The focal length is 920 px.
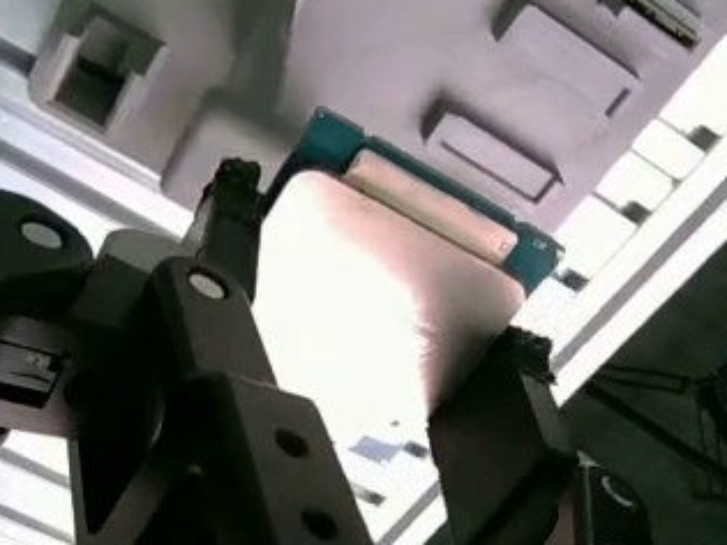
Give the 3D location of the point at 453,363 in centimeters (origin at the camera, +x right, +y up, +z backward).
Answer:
(1.4, -1.5, -15.0)

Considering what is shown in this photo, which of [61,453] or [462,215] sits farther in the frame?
[61,453]

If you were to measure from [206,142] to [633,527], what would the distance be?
0.492 feet

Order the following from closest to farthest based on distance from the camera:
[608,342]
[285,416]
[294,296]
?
[285,416], [294,296], [608,342]

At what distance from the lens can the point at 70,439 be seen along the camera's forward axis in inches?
4.17

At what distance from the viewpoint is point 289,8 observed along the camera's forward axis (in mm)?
339

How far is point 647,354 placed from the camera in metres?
1.487

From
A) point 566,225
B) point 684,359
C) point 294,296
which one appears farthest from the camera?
point 684,359

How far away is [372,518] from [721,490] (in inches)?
50.40

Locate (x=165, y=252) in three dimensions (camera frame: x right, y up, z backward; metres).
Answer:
(-0.027, 0.003, -0.123)

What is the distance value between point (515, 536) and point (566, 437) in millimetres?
16

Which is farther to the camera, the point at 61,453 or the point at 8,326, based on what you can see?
the point at 61,453

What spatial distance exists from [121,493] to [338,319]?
5.2cm

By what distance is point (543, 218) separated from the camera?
398 mm

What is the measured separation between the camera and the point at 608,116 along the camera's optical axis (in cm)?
36.5

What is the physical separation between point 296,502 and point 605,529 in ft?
0.150

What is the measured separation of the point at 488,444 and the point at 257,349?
52 mm

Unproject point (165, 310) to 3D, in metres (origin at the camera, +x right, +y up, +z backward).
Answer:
(-0.022, -0.004, -0.101)

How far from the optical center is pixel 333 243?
0.138m

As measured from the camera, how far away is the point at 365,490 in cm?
48.3

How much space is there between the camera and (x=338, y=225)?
0.137 meters

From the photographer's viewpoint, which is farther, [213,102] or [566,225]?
[566,225]

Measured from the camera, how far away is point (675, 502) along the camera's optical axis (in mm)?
1629
